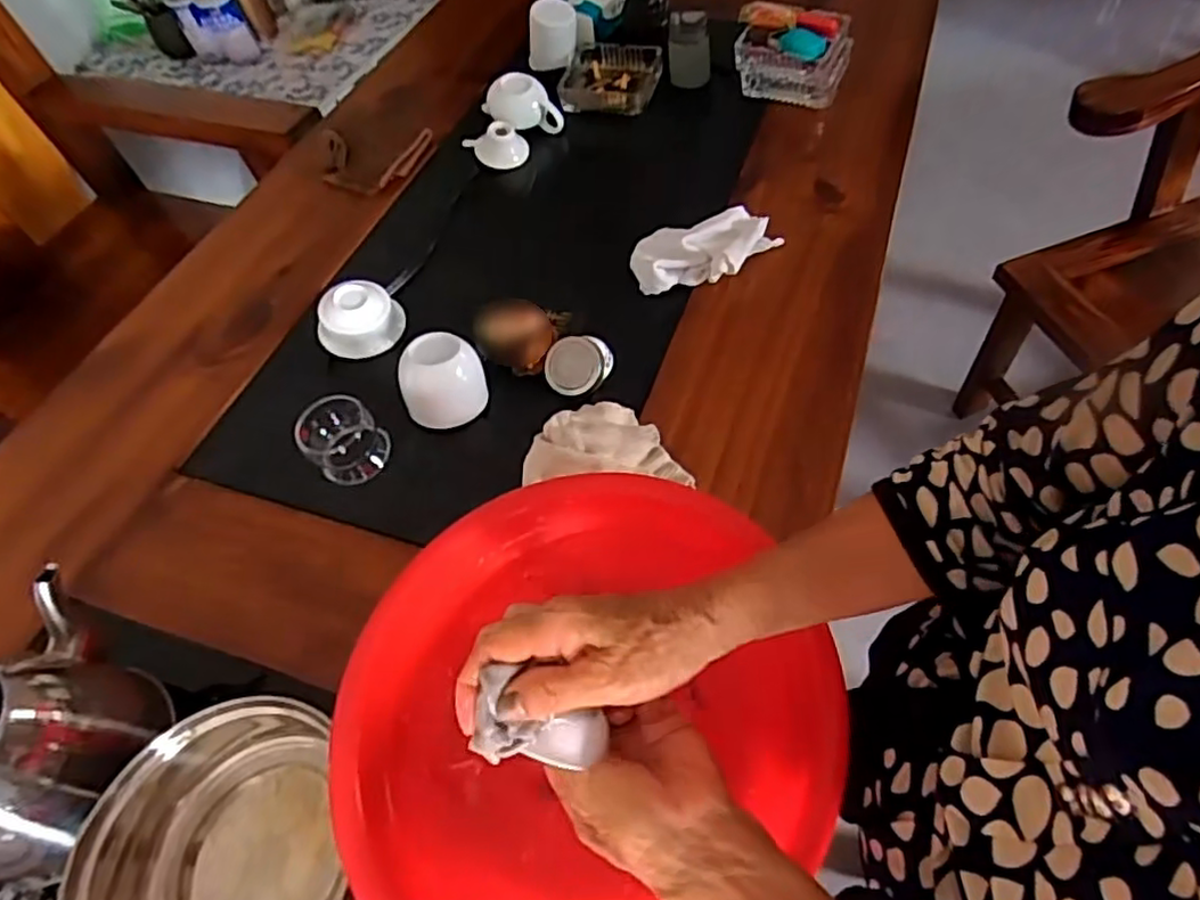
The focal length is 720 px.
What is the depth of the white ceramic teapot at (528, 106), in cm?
94.2
